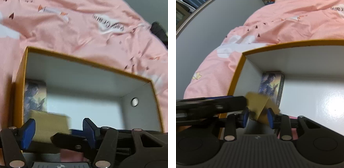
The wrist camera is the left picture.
1. From where the camera is, is point x=137, y=159 the more distant one compared to point x=81, y=78?
1) No
2) Yes
1
2. What's the depth to point x=133, y=120?
1) 14.1 inches
2) 21.1 inches
1
3. At what distance from the camera does point x=148, y=48 appear?
1) 50.3 inches
2) 24.0 inches
2
4. How far away from the viewer does point x=70, y=61 sit?
1) 8.9 inches
2) 14.0 inches
1
5. What distance is point x=7, y=28 from the camera at?
1) 15.8 inches
2) 9.6 inches
3) 5.9 inches
4) 3.6 inches
2
6. Taking depth into account, what's the distance between point x=133, y=120 and point x=145, y=17?
1) 74.3 inches
2) 139.8 inches
1
